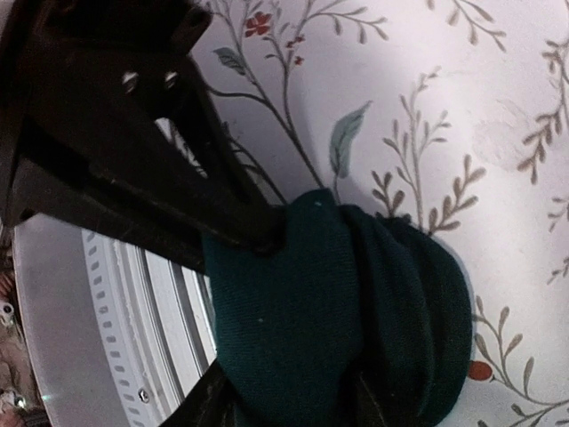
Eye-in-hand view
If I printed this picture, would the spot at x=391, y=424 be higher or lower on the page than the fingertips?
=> The spot at x=391, y=424 is lower in the picture.
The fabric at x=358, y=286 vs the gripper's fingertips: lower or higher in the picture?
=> In the picture, the fabric at x=358, y=286 appears higher than the gripper's fingertips.
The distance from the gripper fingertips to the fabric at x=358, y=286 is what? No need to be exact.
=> Distance is 4 cm.
